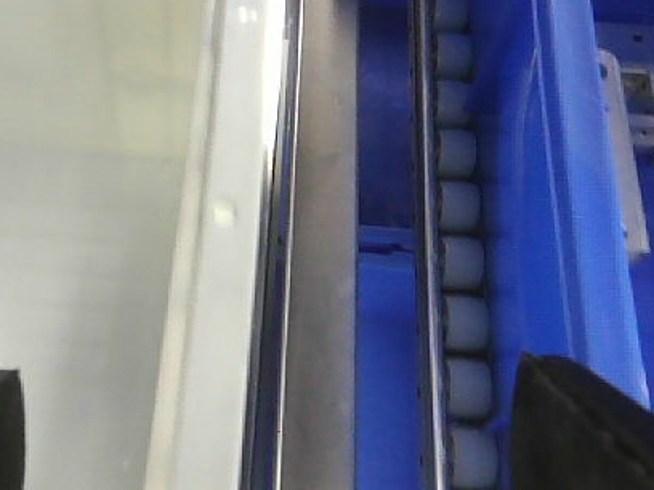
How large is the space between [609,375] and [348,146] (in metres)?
0.220

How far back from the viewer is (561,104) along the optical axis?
295 millimetres

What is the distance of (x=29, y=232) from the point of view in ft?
1.349

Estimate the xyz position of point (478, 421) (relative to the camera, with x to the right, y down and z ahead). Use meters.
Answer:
(0.078, 0.092, 0.426)

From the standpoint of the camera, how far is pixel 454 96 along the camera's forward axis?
1.648ft

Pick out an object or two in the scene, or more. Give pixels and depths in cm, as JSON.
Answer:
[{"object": "bin wall", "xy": [230, 218], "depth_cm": 19.5}]

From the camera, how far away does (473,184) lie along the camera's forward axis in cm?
47.9

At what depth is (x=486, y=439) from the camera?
41.8 centimetres

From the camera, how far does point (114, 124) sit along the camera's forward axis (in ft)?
1.339

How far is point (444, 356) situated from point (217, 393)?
274 mm

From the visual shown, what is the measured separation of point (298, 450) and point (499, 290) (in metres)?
0.139

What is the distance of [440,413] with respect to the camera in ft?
1.398

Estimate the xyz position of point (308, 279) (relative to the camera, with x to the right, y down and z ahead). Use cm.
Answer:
(-0.9, 1.7, 40.7)

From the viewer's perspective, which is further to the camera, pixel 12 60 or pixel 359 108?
pixel 359 108

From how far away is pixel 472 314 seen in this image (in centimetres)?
44.4

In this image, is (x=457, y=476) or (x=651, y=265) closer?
(x=457, y=476)

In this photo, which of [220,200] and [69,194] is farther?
[69,194]

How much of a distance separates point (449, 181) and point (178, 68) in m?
0.193
